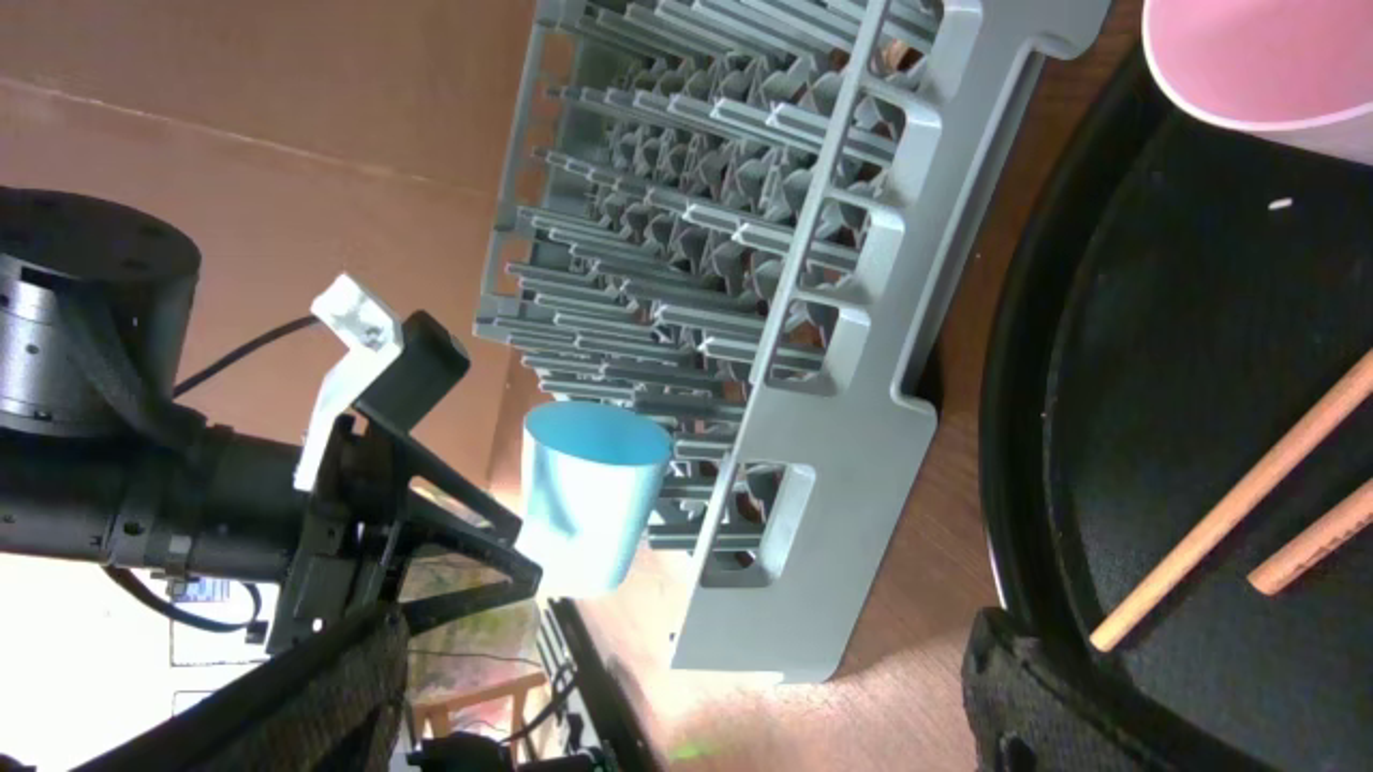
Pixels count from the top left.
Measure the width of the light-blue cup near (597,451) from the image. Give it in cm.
5.6 centimeters
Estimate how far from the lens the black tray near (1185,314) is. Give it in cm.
23.5 centimeters
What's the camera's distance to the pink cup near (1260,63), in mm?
156 millimeters
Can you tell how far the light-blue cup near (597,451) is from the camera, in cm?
30.4 centimeters
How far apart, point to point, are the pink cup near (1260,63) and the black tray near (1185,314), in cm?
10.1 centimeters
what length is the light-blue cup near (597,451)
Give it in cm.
9.0 centimeters
